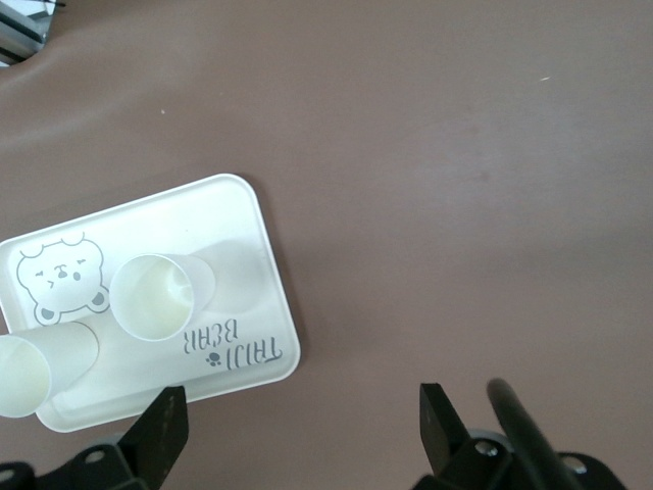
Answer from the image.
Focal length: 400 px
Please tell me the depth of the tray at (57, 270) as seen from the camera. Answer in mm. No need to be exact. 434
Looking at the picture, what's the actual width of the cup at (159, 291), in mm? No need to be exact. 93
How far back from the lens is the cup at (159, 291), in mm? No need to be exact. 405
